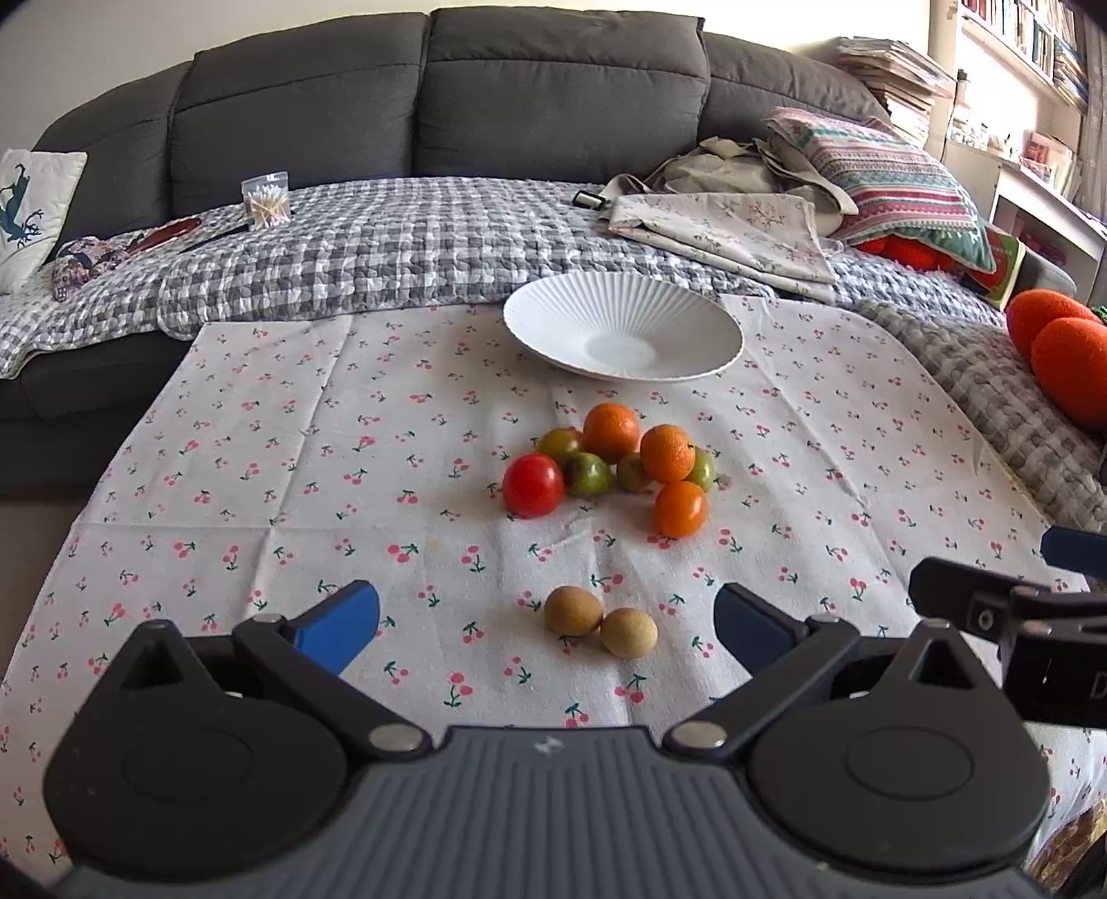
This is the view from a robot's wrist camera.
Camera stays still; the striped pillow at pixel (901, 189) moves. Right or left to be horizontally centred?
left
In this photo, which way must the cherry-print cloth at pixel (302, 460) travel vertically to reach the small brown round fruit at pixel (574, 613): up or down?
down
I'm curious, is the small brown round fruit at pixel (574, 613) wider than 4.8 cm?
No.
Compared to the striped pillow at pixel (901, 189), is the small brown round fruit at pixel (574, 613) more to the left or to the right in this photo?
left
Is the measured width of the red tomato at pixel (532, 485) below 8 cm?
Yes.
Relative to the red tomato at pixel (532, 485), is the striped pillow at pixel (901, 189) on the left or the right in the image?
right
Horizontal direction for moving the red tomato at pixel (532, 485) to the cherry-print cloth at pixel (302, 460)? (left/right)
left
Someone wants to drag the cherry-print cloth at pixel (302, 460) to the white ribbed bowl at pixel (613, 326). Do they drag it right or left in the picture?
right
